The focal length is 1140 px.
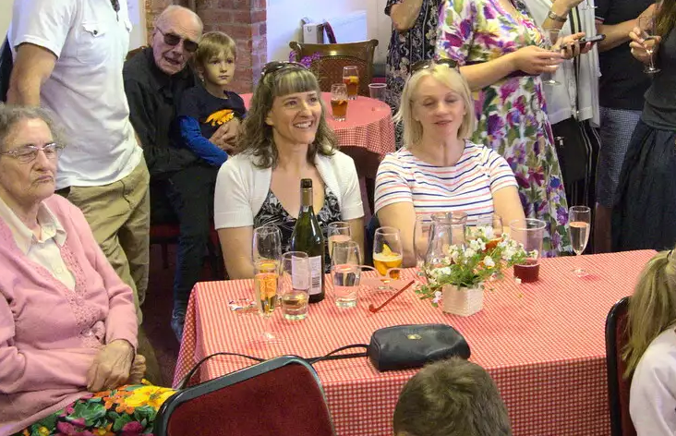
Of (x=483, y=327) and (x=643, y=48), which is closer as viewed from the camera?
(x=483, y=327)

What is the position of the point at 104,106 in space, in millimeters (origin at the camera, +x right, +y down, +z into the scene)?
(-702, -343, 3578)

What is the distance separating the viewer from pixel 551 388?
2.46 meters

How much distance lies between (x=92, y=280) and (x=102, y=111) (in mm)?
892

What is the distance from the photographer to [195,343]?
2.80 metres

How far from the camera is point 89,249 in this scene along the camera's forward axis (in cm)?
286

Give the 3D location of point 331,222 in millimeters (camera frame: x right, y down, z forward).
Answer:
(-14, 10, 3306)

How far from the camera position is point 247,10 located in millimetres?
8310

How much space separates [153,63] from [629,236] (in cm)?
194

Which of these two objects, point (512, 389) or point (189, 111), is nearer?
point (512, 389)

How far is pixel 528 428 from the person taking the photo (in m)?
2.48

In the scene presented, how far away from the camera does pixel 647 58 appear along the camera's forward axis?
3.79m

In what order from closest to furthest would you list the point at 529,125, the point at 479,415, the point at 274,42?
the point at 479,415 < the point at 529,125 < the point at 274,42

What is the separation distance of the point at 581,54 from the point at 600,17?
416mm

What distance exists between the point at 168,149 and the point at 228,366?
83.0 inches

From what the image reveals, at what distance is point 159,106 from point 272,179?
132cm

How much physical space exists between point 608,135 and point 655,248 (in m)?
0.74

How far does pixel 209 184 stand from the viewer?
4476 millimetres

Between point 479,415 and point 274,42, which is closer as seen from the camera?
point 479,415

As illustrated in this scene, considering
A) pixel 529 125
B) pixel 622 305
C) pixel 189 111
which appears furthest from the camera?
pixel 189 111

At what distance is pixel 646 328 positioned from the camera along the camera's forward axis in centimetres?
234

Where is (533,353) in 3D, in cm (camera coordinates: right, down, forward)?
(43, 30, 249)

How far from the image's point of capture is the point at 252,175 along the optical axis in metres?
3.25
